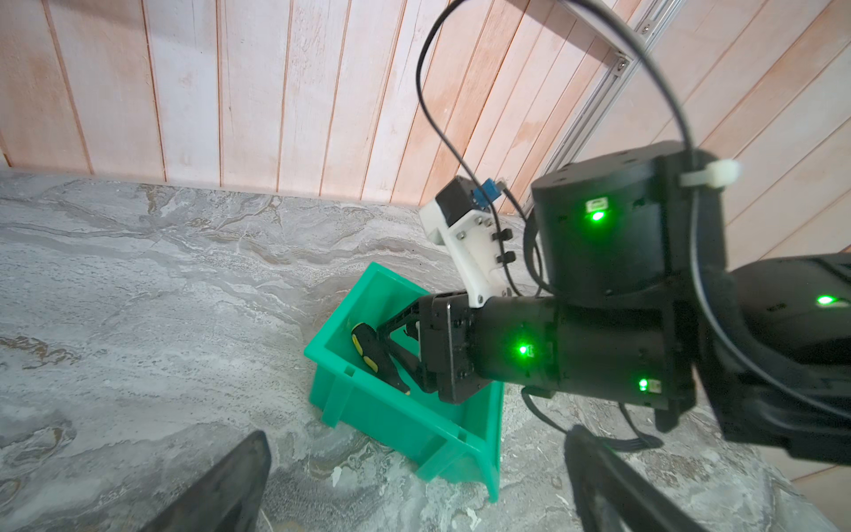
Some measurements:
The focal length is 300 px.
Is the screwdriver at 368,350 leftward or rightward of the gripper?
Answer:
Pretty sure it's left.
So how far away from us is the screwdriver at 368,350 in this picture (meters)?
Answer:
It's roughly 0.289 meters from the lens.
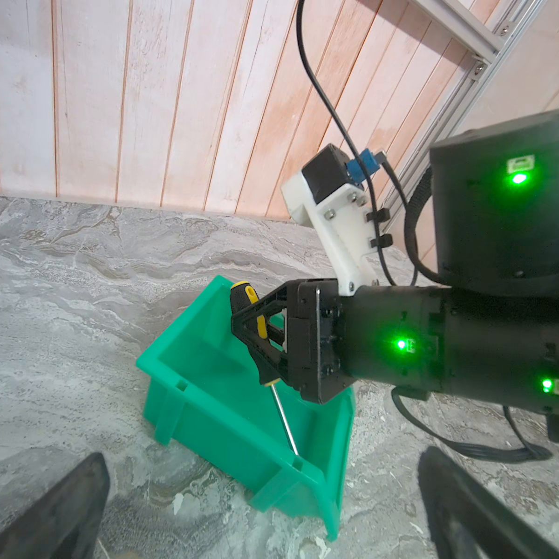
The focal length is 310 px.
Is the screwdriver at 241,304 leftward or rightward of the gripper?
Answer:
Pretty sure it's left.
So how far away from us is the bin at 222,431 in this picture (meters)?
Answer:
It's roughly 0.218 meters from the lens.
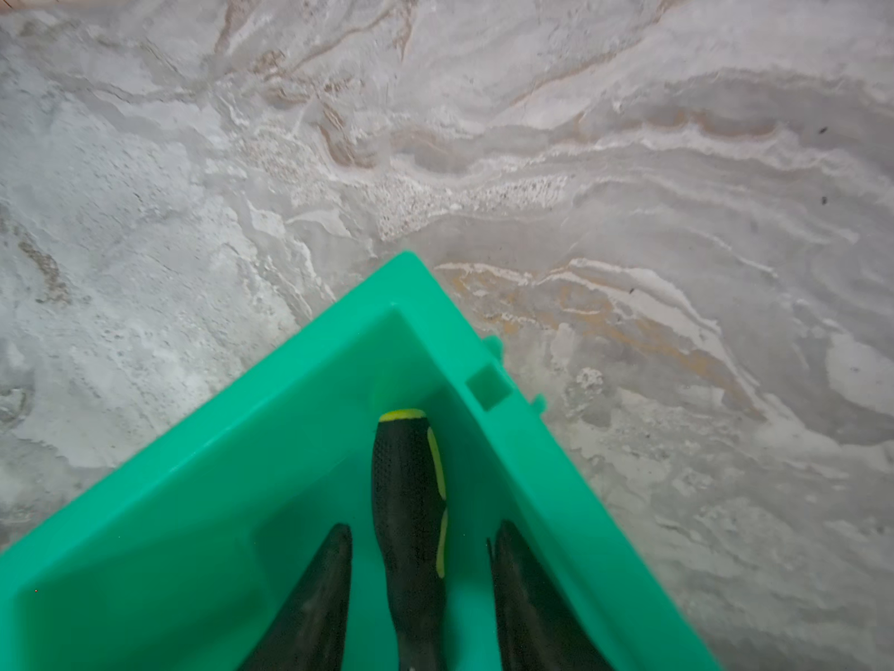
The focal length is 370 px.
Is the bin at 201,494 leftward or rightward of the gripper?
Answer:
Pretty sure it's left.
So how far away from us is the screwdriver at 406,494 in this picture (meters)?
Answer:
It's roughly 0.115 meters from the lens.
